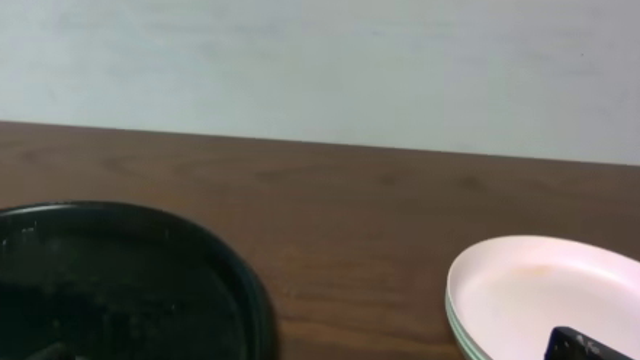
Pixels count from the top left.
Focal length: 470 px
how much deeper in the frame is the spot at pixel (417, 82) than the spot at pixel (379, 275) 190 millimetres
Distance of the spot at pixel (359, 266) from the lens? 390 millimetres
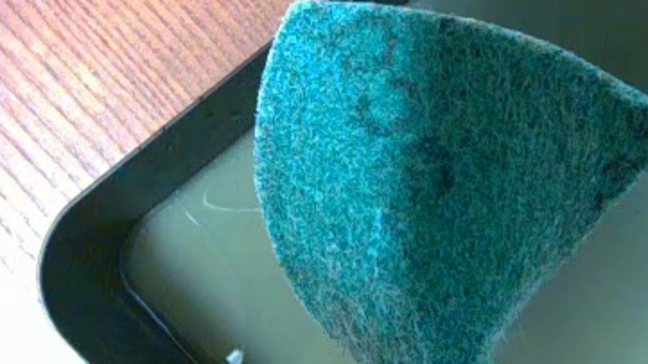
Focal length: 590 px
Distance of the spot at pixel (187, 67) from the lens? 196 millimetres
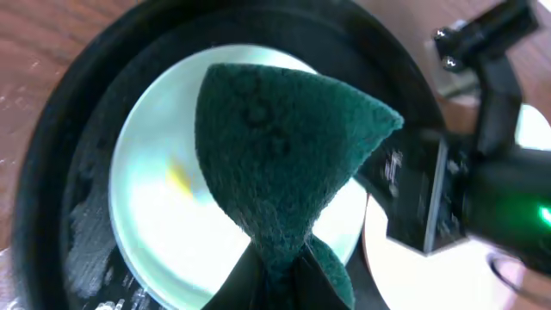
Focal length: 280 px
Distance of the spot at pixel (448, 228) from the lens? 142 millimetres
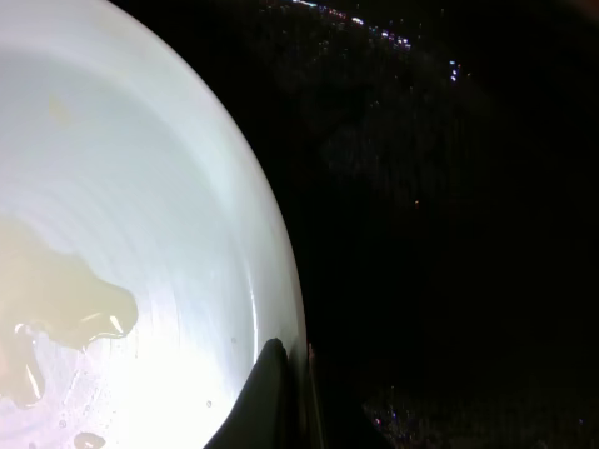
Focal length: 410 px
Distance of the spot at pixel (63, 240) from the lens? 108 millimetres
